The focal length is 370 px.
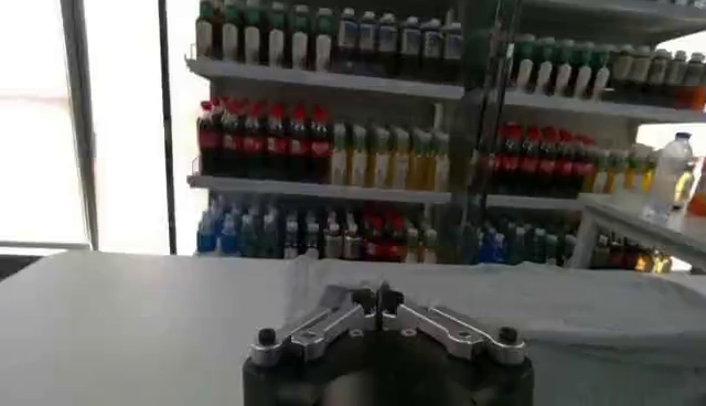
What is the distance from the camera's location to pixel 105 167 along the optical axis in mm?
1791

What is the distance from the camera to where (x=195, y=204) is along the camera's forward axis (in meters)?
1.886

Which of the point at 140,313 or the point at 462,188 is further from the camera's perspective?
the point at 462,188

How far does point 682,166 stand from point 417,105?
0.918 metres

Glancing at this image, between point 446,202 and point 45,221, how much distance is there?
200.0 cm

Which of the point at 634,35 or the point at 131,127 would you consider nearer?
the point at 634,35

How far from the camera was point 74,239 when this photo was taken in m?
1.901

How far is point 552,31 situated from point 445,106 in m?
0.518

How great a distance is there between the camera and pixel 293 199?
1.461m

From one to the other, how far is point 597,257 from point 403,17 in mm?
1216

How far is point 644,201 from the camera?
1.005 m

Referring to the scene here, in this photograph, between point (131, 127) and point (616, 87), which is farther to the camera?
point (131, 127)

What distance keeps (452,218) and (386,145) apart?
354mm

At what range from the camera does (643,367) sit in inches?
13.59

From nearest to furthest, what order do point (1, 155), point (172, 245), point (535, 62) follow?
point (172, 245) → point (535, 62) → point (1, 155)

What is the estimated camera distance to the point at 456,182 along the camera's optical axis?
126.8cm

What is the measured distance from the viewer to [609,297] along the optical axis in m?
0.474

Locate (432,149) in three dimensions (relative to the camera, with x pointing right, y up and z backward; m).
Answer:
(0.274, 0.201, -1.264)

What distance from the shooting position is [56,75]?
1.672m

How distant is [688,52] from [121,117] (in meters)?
2.720

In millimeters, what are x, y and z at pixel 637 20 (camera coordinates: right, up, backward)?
(1054, 697, -1347)

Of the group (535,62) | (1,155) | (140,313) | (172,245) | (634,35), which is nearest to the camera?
(140,313)

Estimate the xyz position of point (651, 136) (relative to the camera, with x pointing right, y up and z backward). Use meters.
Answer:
(1.357, 0.326, -1.647)
